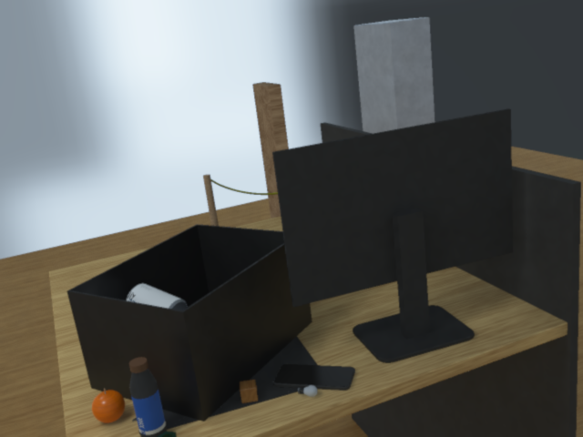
Which is farther away in this picture, point column 447, row 279 or the monitor at column 397, row 220? Return JSON.
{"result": "point column 447, row 279"}

Determine whether the bottle at column 146, row 400 is positioned farther from the camera than point column 288, row 337. Return JSON.
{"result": false}

Camera-to-phone at column 314, row 377 range in feet? Roughly is fine. Return JSON.
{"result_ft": 4}

So how far away from us is the cube at column 249, row 391 in this picture in feet? Roughly is fine. Return JSON.
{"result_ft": 4}

Using depth, how far is the phone at column 314, row 377 from point column 447, row 279 in feet? Roughly is fine. Return JSON.
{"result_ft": 2}

